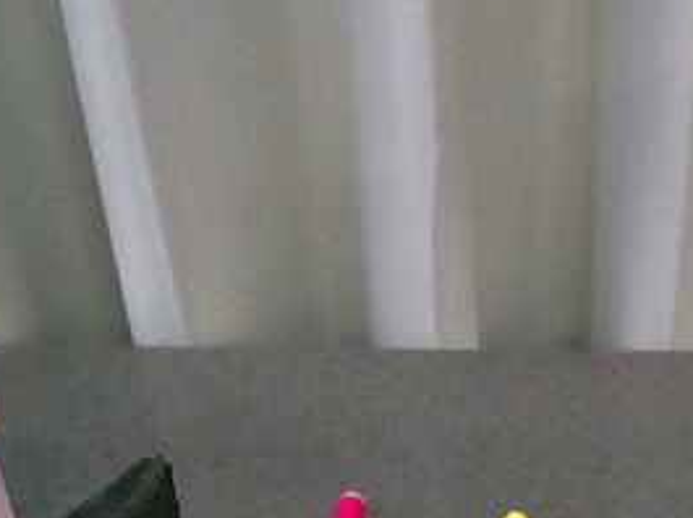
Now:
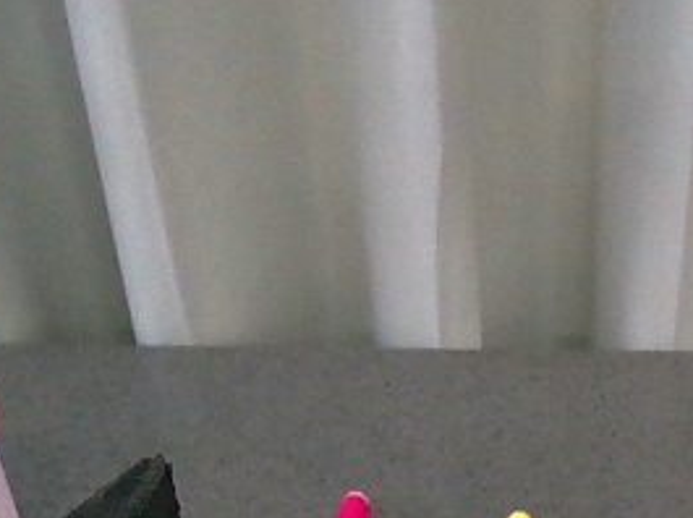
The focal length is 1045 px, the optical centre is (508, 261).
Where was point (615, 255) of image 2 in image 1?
[612, 255]
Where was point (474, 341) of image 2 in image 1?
[471, 342]
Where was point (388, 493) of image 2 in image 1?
[384, 493]
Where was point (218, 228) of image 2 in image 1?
[215, 230]
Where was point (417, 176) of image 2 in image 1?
[413, 177]
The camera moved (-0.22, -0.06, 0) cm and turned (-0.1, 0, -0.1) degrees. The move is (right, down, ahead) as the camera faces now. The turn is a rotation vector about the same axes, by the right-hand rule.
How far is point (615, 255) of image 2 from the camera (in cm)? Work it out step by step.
Match in image 1: (612, 255)
Lens distortion: small
Without the rotation = (612, 255) rotated by (0.1, 0, 0.1) degrees = (612, 253)
Disparity in x = 612 − 615 = -3 px, too small to triangulate
Depth by eye ≈ 64.6 cm
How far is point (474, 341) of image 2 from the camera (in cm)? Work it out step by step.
Match in image 1: (471, 342)
Lens distortion: small
Without the rotation = (471, 342) rotated by (0.1, 0, 0.1) degrees = (471, 340)
Disparity in x = 471 − 474 = -3 px, too small to triangulate
Depth by eye ≈ 67.1 cm
